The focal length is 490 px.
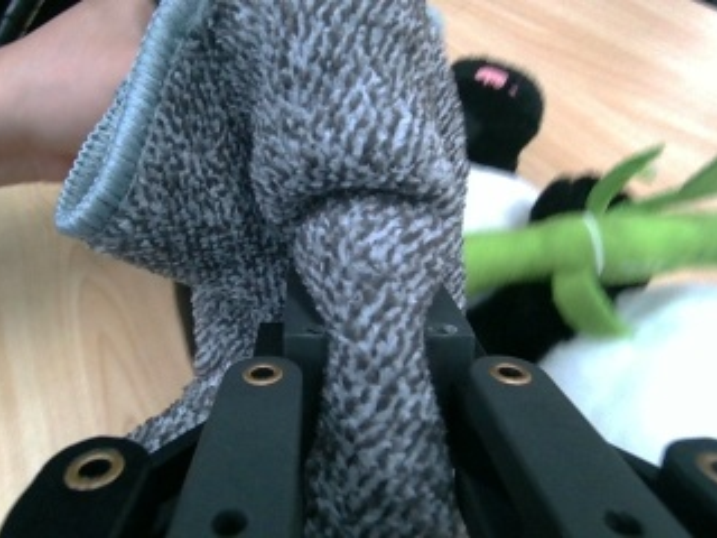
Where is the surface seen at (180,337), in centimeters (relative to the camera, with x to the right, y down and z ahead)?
(-8.9, 3.4, 23.5)

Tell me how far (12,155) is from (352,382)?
0.19 metres

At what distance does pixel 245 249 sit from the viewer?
0.11 meters

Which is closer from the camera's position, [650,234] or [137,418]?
[650,234]

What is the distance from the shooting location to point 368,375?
0.07 m

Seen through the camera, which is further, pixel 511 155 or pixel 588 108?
pixel 588 108

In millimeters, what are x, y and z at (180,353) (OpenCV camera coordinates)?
(-87, 41, 230)

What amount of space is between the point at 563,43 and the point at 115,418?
378 mm

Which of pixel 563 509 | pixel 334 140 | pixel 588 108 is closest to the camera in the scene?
pixel 563 509

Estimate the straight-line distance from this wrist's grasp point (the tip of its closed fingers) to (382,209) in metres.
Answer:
0.04

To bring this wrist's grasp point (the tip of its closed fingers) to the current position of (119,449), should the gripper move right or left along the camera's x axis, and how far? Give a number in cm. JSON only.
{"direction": "left", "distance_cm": 2.9}

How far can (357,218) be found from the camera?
0.270 feet

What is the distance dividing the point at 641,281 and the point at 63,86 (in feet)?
0.65

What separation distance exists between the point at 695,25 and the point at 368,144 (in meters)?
0.41

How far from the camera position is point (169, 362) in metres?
0.23

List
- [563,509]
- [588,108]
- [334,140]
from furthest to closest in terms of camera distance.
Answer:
1. [588,108]
2. [334,140]
3. [563,509]

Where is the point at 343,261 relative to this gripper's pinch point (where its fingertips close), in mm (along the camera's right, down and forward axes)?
(-2, -8, -32)

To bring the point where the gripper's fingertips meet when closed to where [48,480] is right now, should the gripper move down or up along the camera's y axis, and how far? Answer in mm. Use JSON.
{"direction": "down", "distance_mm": 17}

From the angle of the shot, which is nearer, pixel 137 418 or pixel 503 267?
pixel 503 267

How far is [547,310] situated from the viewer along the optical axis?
13.4 cm

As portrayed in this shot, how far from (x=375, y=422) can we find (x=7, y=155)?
19.7cm

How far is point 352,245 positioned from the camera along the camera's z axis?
81 millimetres

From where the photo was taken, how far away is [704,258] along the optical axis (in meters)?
0.13

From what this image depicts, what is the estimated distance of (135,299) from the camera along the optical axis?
0.814 feet

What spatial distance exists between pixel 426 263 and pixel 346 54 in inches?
1.45

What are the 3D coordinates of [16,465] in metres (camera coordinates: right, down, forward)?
(-0.150, 0.086, 0.201)

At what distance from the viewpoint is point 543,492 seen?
5.2 centimetres
